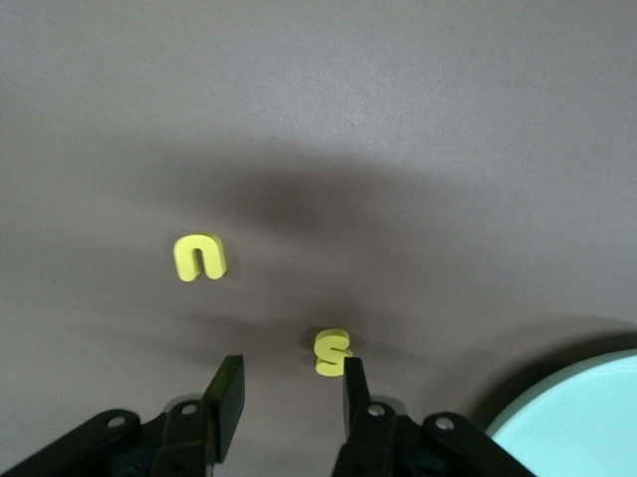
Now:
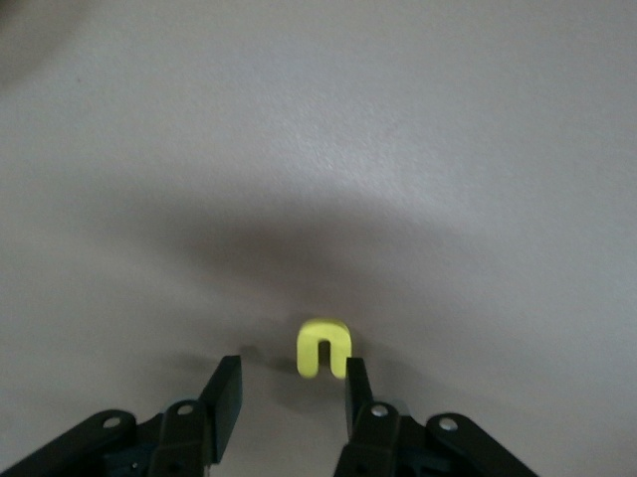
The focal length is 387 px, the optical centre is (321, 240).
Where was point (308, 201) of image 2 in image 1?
[164, 131]
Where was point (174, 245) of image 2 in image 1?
[61, 183]
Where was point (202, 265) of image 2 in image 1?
[88, 198]
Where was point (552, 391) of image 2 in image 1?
[402, 275]
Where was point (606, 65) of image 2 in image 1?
out of view
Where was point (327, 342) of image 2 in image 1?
[203, 252]
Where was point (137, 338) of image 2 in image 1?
[49, 265]
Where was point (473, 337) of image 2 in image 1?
[325, 235]
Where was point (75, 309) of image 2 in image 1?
out of view
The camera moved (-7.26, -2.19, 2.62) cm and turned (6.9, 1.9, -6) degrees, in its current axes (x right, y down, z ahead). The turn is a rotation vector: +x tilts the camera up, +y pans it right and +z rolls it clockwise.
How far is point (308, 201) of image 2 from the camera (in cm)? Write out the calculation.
In image 1: (164, 131)
Lens distortion: small
With the camera's turn undone = (164, 131) rotated by (-6.9, -1.9, 6) degrees = (163, 163)
Shift in x = 163 − 308 = -145 px
Pixels from centre = 163 − 321 = -158 px
Depth = (focal length × move right − pixels from centre × move ahead) ÷ shift = (387 × (-7.26) − (-158) × 2.62) ÷ (-145) = (-2809.62 − (-413.96)) ÷ (-145) = -2395.66 ÷ (-145) = 16.5 cm
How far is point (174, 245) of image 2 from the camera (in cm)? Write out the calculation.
In image 1: (61, 183)
Lens distortion: small
With the camera's turn undone = (61, 183) rotated by (-6.9, -1.9, 6) degrees = (51, 202)
Shift in x = 51 − 174 = -123 px
Pixels from centre = 51 − 321 = -270 px
Depth = (focal length × move right − pixels from centre × move ahead) ÷ shift = (387 × (-7.26) − (-270) × 2.62) ÷ (-123) = (-2809.62 − (-707.4)) ÷ (-123) = -2102.22 ÷ (-123) = 17.1 cm
